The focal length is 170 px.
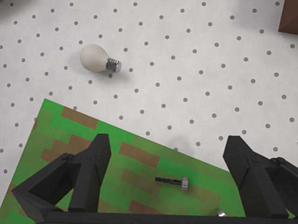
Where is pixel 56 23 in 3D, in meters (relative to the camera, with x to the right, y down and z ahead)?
(-0.103, -0.098, 0.186)

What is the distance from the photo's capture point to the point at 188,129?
16.7 cm

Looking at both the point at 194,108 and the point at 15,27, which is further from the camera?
the point at 15,27

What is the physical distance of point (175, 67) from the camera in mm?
172

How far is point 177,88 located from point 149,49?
0.169ft

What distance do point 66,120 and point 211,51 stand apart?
0.166 m

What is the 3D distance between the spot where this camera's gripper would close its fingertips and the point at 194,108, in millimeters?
57

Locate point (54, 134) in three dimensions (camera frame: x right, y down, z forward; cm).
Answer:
(-9.9, 2.3, 17.7)

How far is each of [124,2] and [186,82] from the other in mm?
110

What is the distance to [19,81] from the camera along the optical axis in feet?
0.609

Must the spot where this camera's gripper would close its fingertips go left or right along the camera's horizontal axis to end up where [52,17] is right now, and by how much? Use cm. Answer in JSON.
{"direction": "left", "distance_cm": 12.2}

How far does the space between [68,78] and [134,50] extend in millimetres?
77

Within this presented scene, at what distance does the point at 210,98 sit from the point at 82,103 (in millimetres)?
132

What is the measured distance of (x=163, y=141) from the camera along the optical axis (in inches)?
6.63

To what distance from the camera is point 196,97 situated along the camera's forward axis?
0.168m

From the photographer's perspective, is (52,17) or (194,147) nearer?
(194,147)

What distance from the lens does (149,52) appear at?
0.175m

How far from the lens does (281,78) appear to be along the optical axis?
0.163 metres

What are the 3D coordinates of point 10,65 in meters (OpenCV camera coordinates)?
(-0.155, -0.052, 0.188)

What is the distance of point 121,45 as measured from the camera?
0.585 ft

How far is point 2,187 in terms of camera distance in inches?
7.06

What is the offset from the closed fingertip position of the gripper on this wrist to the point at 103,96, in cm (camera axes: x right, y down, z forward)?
(-6.2, -4.2, 4.5)
